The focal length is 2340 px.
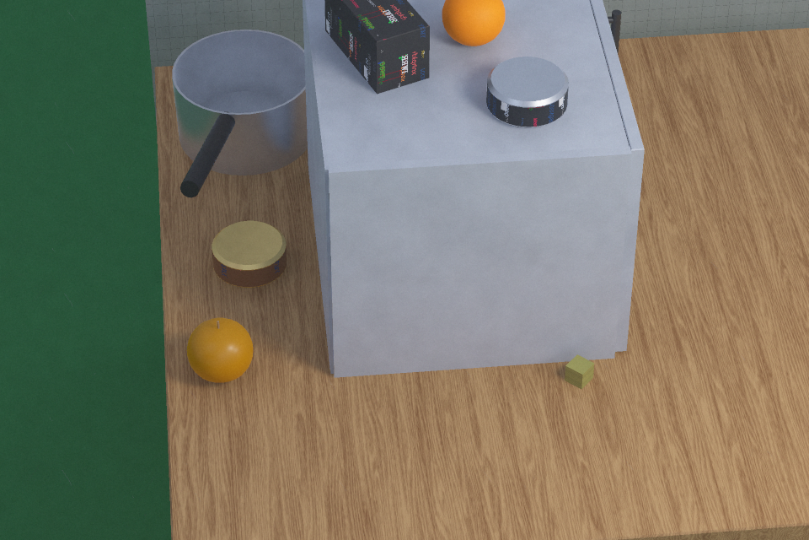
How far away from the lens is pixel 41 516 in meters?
3.26

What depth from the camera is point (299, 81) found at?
289.1cm

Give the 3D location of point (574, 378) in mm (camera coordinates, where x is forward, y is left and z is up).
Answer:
(2550, -185, -118)

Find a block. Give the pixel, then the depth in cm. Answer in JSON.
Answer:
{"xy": [579, 371], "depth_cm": 254.1}

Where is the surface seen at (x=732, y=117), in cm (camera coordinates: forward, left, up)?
(290.9, -40.8, 18.9)

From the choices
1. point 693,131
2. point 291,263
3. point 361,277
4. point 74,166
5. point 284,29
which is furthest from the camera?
point 74,166

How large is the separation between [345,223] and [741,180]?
61.8 cm

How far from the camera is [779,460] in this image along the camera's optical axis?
247.4cm

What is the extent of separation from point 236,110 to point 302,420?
1.783 feet

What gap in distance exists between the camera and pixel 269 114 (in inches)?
109.03

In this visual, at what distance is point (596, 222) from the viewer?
2453 millimetres

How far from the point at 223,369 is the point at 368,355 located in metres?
0.16

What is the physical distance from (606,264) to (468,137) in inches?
8.39

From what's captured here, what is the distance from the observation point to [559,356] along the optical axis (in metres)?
2.58

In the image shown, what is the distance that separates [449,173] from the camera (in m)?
2.39

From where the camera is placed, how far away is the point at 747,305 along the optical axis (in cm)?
265.4

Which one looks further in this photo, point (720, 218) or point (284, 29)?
point (284, 29)
